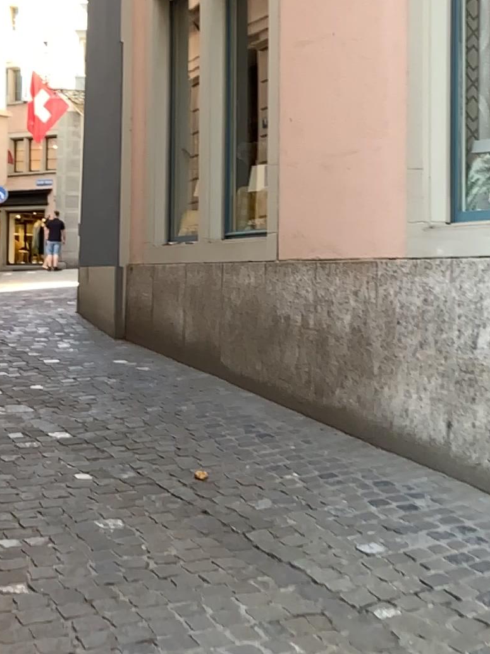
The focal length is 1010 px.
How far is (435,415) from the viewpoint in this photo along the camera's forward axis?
4699mm

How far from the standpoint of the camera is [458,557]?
3.65 m

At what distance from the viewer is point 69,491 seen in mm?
4247

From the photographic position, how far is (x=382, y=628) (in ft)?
10.1

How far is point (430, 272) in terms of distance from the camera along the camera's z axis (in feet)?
15.3

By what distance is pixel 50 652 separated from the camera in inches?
111

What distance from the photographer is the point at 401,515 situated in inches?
162

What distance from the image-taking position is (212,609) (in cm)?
315
